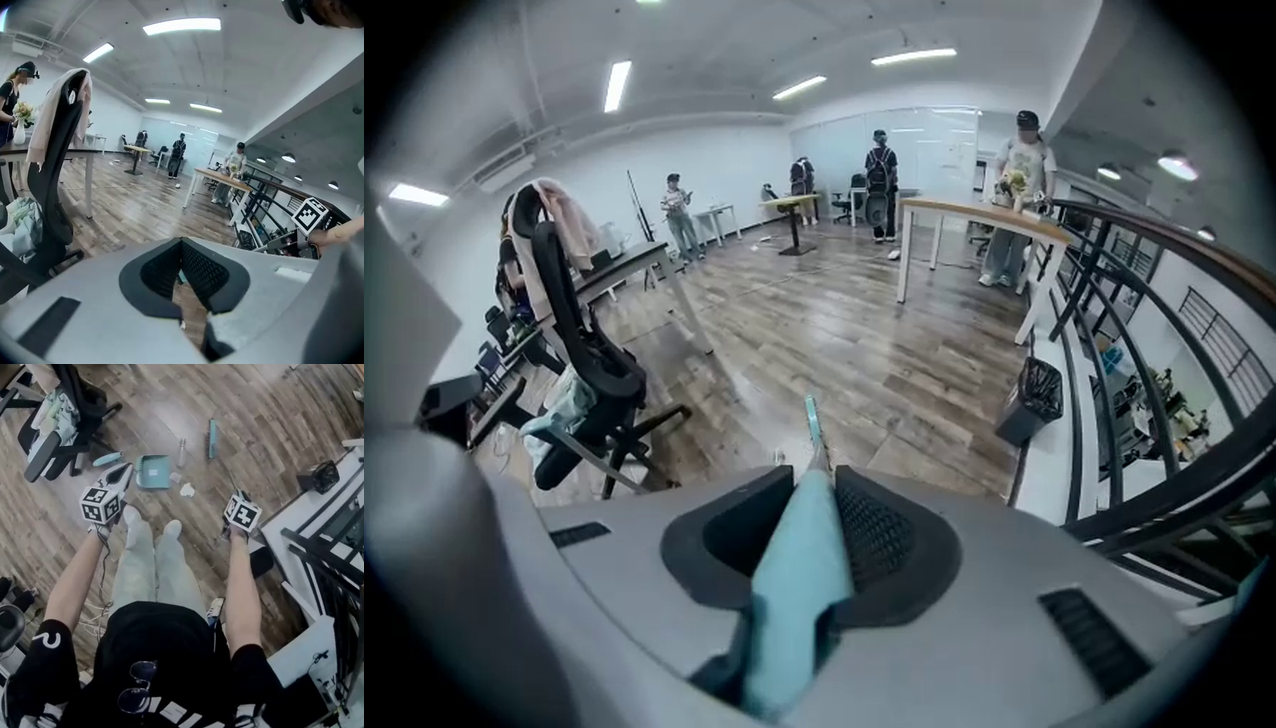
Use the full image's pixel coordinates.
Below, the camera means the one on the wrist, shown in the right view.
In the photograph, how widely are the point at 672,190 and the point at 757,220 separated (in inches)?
105.48

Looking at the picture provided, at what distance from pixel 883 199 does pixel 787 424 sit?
3044 mm

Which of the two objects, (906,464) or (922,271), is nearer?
(906,464)

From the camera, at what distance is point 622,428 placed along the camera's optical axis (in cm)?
73.1

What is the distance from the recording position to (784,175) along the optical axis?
4.714 metres

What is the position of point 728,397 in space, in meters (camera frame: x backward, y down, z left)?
(-1.126, 0.195, 0.498)

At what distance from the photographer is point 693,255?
3526 mm

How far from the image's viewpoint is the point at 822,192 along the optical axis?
4636 millimetres

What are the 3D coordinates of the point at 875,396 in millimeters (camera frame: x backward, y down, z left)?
(-1038, 168, -278)

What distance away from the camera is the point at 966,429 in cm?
84.4

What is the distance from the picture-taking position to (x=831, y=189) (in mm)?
4433

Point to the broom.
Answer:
(794, 598)

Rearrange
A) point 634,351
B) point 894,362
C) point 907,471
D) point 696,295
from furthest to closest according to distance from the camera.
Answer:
point 696,295
point 634,351
point 894,362
point 907,471

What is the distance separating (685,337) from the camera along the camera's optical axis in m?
1.618

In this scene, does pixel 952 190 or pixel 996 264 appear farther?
pixel 952 190

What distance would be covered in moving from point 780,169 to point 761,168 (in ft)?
1.886

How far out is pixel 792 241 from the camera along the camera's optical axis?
3.415 meters

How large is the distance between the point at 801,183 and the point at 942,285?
3.821 m
